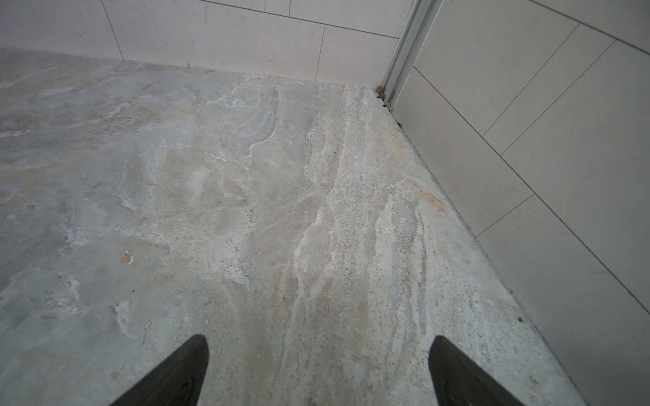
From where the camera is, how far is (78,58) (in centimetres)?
30.9

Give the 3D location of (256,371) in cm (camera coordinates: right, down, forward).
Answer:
(-3.9, 9.6, 15.4)

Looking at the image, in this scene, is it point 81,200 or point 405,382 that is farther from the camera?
point 81,200

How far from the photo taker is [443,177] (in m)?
0.38

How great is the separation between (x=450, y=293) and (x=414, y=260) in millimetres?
42

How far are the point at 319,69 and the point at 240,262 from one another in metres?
0.38

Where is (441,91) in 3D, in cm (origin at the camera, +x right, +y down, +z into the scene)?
(20.8, -19.3, 37.0)

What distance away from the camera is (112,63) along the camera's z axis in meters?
0.32

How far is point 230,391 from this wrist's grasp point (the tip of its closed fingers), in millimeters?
90

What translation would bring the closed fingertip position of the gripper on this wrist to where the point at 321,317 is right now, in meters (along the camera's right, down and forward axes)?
(0.007, 0.023, 0.088)

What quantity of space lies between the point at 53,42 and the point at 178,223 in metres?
0.35

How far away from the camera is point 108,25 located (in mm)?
318

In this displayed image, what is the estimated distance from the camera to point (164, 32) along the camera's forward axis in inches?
13.23

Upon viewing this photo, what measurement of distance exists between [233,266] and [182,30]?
358 mm

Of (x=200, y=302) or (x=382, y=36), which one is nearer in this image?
(x=200, y=302)

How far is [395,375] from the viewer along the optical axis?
0.17 meters

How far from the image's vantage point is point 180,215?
206 millimetres

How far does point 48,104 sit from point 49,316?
23.9 cm

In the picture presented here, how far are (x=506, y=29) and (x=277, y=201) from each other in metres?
0.35

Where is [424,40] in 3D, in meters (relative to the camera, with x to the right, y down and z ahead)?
(0.191, -0.289, 0.393)

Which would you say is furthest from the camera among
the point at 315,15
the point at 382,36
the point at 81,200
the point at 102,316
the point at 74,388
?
the point at 382,36

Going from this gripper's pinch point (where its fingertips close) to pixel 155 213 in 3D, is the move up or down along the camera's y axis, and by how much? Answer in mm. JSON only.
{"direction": "up", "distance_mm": 55}

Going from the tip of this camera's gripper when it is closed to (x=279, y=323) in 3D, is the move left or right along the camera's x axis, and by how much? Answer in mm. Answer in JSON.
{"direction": "left", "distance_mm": 25}

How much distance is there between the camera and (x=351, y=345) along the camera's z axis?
17.5cm

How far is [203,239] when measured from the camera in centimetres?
19.8

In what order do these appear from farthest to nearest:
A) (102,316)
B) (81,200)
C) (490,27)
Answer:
(490,27), (81,200), (102,316)

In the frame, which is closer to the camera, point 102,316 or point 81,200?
point 102,316
